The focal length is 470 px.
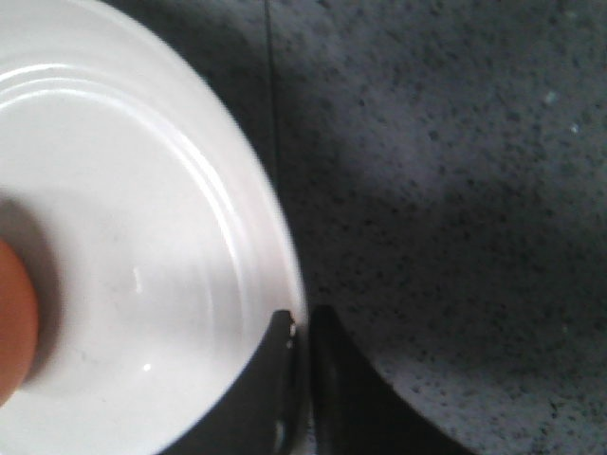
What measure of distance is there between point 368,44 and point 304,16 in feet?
0.076

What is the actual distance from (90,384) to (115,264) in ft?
0.146

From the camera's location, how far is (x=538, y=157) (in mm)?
149

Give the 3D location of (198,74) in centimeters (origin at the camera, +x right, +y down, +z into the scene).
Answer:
(-3.5, -4.9, 16.2)

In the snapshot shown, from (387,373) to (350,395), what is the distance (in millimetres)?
92

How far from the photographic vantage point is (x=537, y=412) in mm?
155

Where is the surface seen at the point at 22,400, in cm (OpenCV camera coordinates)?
(-10.2, 6.8, 17.3)

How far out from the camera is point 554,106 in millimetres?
147

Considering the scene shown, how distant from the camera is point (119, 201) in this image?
0.519ft

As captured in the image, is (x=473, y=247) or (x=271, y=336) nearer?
(x=271, y=336)

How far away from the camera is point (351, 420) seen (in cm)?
6.8

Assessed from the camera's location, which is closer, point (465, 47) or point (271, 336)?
point (271, 336)

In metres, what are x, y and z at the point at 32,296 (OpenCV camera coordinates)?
(-0.094, 0.028, 0.166)

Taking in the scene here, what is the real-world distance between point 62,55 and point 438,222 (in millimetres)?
134

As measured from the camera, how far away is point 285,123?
160 millimetres

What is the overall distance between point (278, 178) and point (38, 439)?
13.0 centimetres

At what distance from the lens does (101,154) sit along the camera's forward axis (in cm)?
15.7

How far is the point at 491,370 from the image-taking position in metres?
0.156

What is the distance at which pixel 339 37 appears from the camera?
15.5cm

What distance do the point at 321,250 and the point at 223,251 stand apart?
0.033 metres
